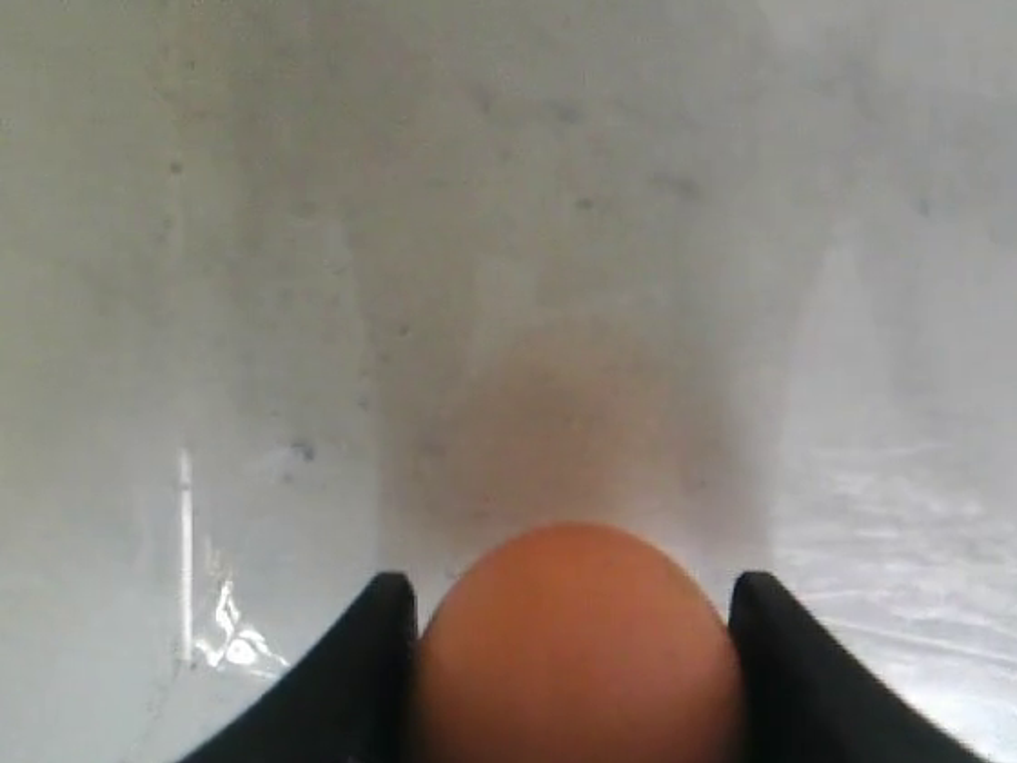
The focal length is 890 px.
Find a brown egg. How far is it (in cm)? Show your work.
Location: (574, 727)
Edges: (413, 698), (743, 698)
Size in pixels = 743 - 413 = 330 px
Physical size: about 3.6 cm
Depth = focal length * physical size / size in pixels = 890 * 3.6 / 330 = 9.7 cm
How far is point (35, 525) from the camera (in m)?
0.12
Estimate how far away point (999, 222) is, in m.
0.09
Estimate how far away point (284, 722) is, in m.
0.08
